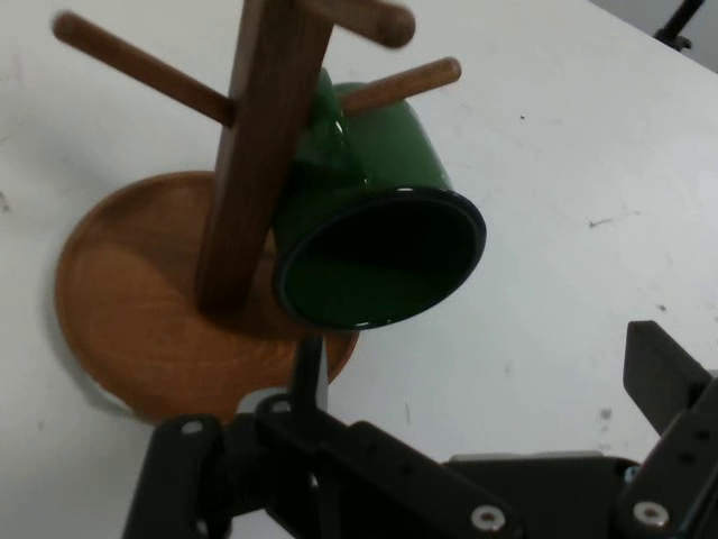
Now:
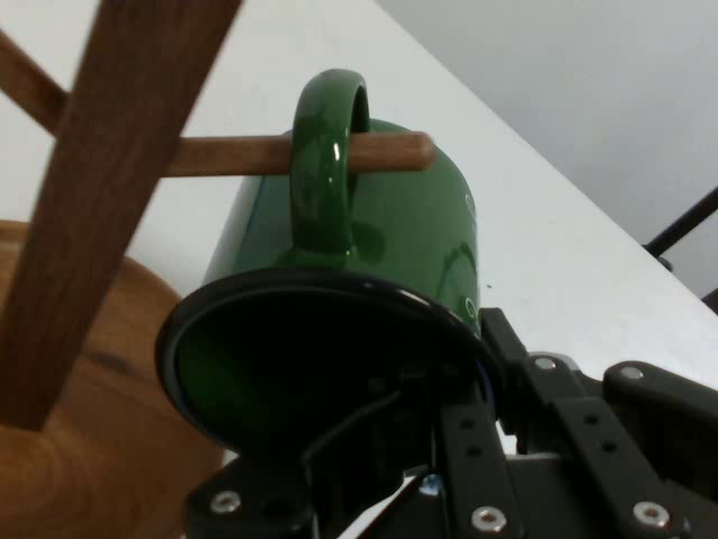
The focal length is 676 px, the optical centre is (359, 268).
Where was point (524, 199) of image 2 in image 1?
[536, 26]
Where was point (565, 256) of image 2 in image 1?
[583, 70]
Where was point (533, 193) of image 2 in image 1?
[543, 17]
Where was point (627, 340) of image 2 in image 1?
[649, 131]
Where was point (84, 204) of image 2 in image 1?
[257, 164]
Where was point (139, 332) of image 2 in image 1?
hidden
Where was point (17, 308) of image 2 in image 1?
[221, 235]
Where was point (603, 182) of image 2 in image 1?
out of view
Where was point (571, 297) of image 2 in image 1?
[593, 106]
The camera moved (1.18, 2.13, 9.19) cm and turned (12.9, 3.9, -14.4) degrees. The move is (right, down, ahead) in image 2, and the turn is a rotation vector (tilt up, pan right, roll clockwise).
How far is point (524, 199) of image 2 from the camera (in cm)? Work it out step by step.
Match in image 1: (536, 26)
Lens distortion: small
Corrected for the turn = (536, 26) rotated by (-12.9, -3.9, 14.4) degrees = (514, 231)
Shift in y = 231 − 199 = 32 px
Pixels from centre = 231 − 268 = -37 px
Depth = (focal length × move down − pixels from centre × move ahead) ÷ shift = (676 × 2.13 − (-37) × 9.19) ÷ 32 = (1439.88 − (-340.03)) ÷ 32 = 1779.91 ÷ 32 = 55.6 cm
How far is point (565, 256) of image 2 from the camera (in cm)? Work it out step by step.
Match in image 1: (583, 70)
Lens distortion: small
Corrected for the turn = (583, 70) rotated by (-12.9, -3.9, 14.4) degrees = (549, 281)
Shift in y = 281 − 256 = 25 px
Pixels from centre = 281 − 268 = 13 px
Depth = (focal length × move down − pixels from centre × move ahead) ÷ shift = (676 × 2.13 − 13 × 9.19) ÷ 25 = (1439.88 − 119.47) ÷ 25 = 1320.41 ÷ 25 = 52.8 cm
